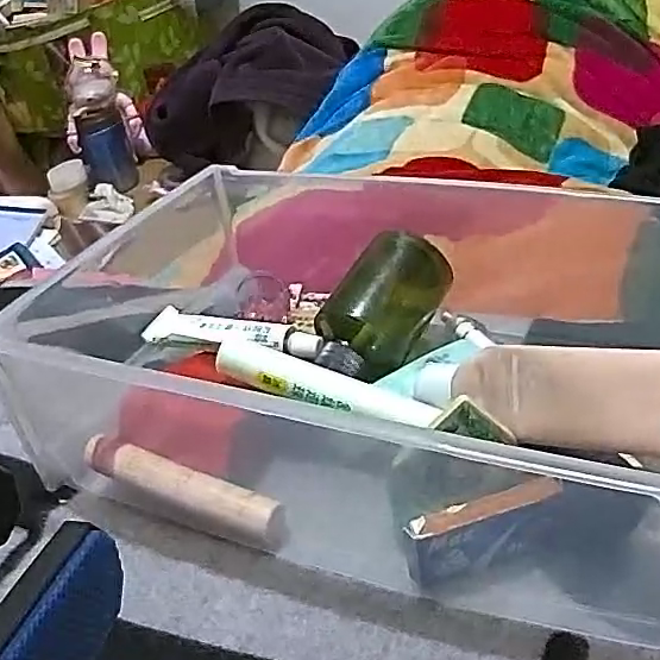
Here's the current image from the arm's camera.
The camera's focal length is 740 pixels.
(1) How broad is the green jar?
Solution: About 4.0 cm.
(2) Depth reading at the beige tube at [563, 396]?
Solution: About 21.7 cm.
